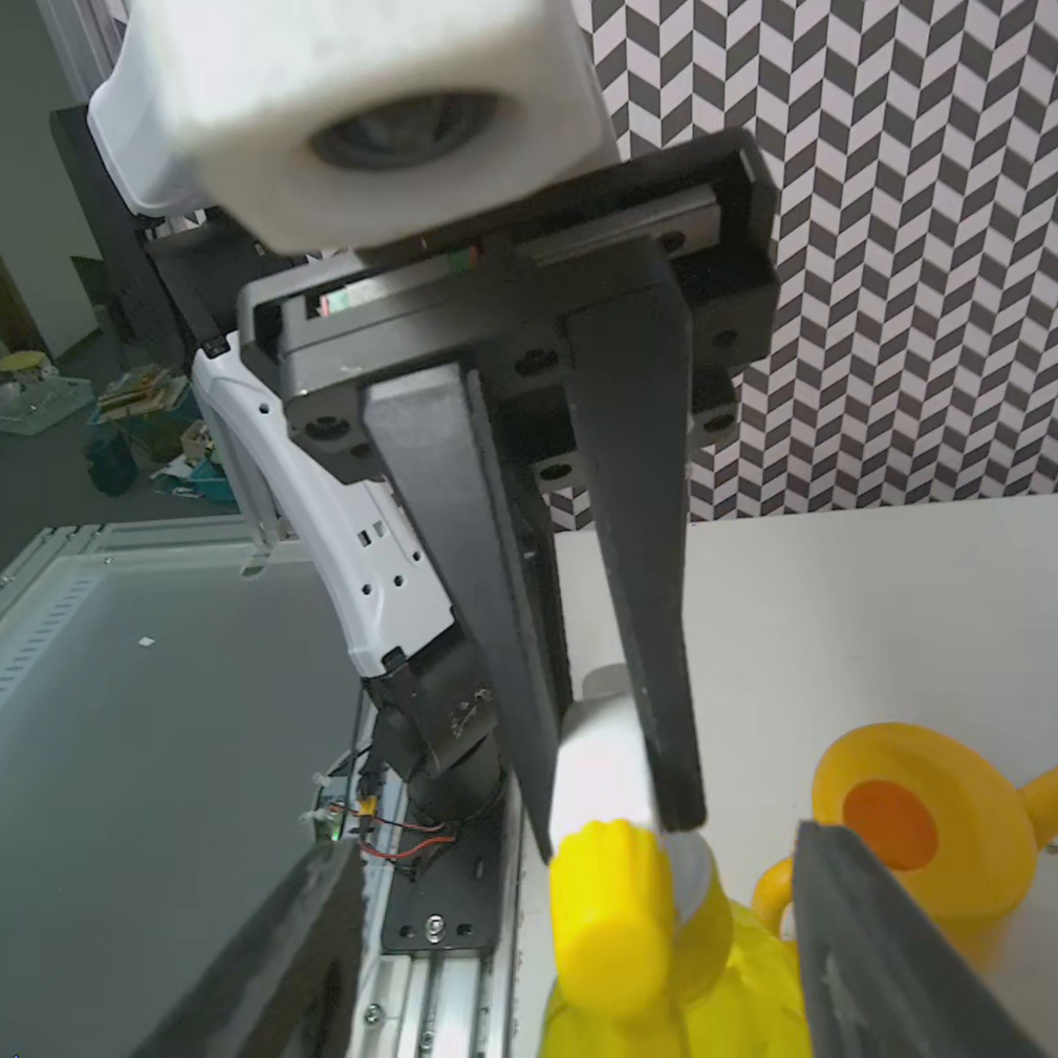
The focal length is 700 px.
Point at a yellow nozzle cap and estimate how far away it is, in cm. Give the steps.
Location: (606, 871)
Endpoints: (552, 925), (676, 915)
Size in the image = √((676 − 552)² + (925 − 915)²) = 124 px
Real size ≈ 1.6 cm
Distance = focal length × real size ÷ size in the image = 700 × 1.6 ÷ 124 = 9.0 cm
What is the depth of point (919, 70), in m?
0.52
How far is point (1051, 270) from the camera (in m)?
0.60
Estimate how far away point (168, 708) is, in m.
0.57
